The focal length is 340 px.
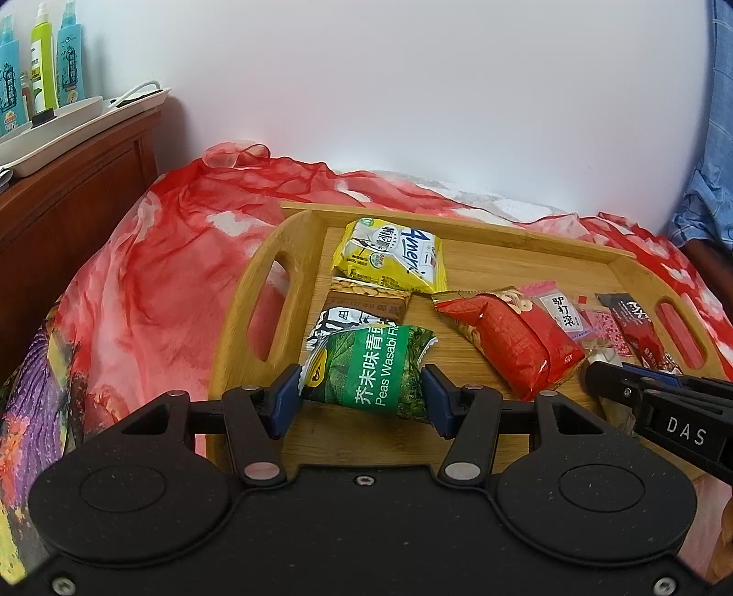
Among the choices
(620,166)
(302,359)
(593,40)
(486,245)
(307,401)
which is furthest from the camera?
(620,166)

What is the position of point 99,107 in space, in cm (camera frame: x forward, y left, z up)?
(26.8, 31.1, 21.3)

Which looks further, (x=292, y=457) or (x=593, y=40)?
(x=593, y=40)

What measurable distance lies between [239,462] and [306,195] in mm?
333

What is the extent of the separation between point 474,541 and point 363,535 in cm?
1.8

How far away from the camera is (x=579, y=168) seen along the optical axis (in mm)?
476

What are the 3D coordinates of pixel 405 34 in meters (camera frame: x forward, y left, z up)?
(0.373, -0.057, 0.349)

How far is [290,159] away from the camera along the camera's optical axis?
0.484m

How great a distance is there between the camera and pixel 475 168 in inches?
19.61

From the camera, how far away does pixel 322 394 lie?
0.471 ft

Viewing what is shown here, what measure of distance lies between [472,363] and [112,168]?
427 mm

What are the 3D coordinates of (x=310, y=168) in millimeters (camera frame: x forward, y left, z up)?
(430, 71, 160)

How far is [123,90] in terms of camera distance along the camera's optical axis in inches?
15.69

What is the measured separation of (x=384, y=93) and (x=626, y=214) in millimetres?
512

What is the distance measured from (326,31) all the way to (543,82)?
0.326 meters

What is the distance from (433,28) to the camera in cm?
36.3

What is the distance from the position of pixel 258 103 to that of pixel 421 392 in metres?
0.479

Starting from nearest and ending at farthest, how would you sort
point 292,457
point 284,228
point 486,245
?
1. point 292,457
2. point 284,228
3. point 486,245

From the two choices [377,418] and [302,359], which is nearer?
[377,418]

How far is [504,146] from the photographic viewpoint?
18.52 inches

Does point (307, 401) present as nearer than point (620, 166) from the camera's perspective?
Yes

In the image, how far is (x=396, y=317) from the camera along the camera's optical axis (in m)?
0.195

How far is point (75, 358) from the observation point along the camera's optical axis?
166 millimetres
